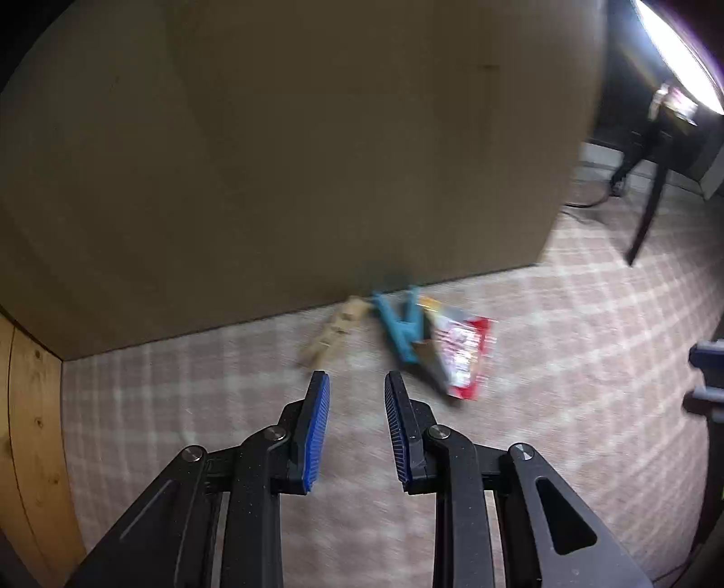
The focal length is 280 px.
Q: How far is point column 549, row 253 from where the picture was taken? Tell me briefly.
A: 0.178 meters from the camera.
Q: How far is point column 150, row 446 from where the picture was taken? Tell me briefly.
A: 0.139 meters from the camera.
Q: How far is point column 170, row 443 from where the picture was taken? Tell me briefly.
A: 0.143 meters from the camera.
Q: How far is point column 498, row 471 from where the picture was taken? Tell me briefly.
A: 0.057 meters from the camera.
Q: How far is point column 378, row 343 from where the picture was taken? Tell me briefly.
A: 0.163 meters from the camera.
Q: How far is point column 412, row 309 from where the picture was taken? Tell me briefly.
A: 0.164 meters from the camera.
